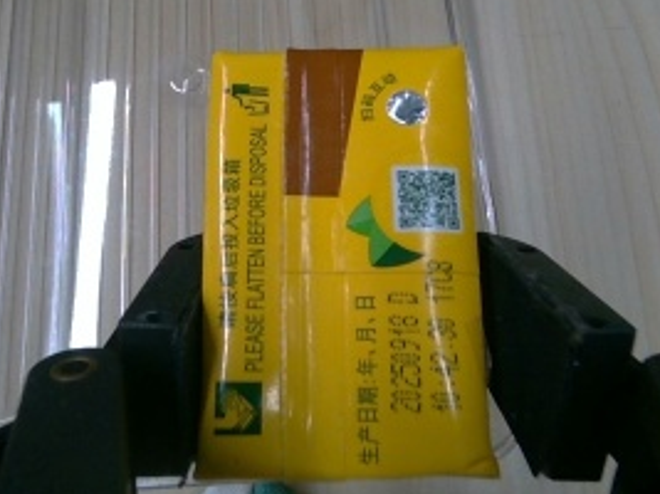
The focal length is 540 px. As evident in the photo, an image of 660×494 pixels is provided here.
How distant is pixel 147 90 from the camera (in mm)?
202

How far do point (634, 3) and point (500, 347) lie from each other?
206 millimetres

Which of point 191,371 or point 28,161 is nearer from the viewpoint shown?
point 191,371

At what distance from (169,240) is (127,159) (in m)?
0.04

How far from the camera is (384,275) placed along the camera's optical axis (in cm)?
7.5

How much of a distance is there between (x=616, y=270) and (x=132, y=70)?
0.643 feet

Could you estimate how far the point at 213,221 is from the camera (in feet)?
0.24

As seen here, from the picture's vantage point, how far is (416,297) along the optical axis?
74 mm

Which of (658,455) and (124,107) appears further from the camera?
(124,107)

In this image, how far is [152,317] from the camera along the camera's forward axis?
0.207 feet

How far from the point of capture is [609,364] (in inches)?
2.72

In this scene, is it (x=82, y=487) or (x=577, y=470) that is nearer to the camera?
(x=82, y=487)

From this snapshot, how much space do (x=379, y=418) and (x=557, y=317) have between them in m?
0.03

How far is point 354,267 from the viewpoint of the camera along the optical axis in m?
0.08

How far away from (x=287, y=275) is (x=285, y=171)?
16 mm

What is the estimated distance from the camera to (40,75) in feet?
0.66

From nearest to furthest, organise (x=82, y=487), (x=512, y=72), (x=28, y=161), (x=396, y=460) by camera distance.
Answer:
(x=82, y=487) → (x=396, y=460) → (x=28, y=161) → (x=512, y=72)

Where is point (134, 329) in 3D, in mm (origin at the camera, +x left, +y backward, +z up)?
(23, -62, -10)

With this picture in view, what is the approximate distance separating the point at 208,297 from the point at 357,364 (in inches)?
0.88

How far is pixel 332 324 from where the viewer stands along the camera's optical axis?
0.07 m

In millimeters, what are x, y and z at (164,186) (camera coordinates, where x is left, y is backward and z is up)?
(61, -194, 22)

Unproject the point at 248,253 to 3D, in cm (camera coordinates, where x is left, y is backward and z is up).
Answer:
(1.0, -6.8, -0.1)

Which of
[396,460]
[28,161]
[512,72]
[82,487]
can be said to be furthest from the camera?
[512,72]
